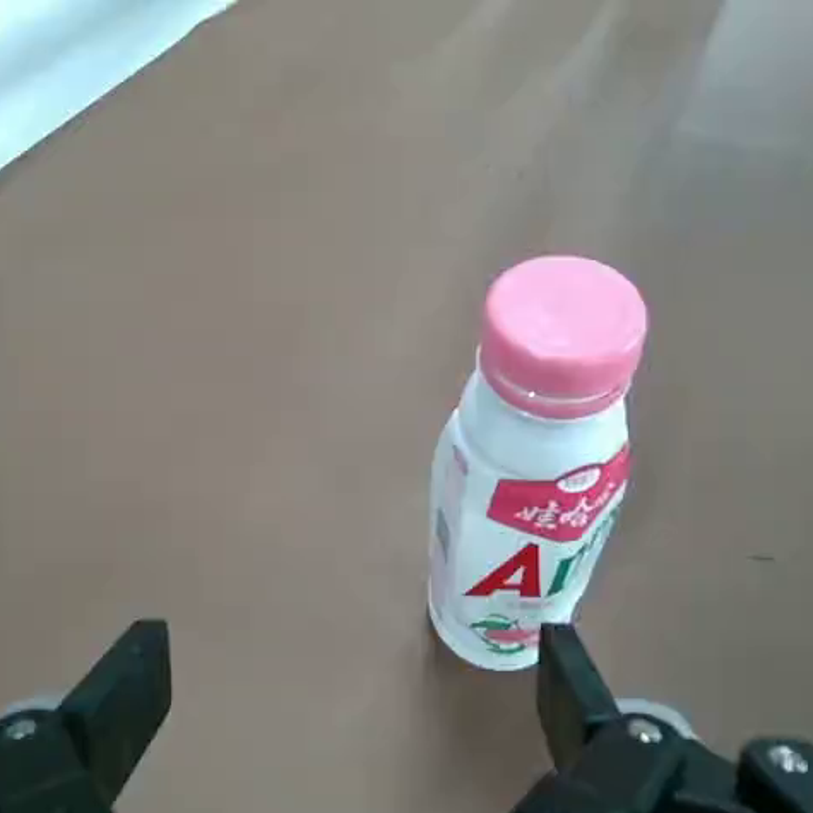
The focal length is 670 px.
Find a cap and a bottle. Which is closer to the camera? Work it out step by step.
Cap: pixel (562, 327), depth: about 15.9 cm
Bottle: pixel (526, 533), depth: about 20.2 cm
Depths: 15.9 < 20.2
Closer to the camera: cap
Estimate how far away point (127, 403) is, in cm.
40.9
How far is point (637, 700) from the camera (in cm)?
29.3
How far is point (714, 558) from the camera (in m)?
0.332
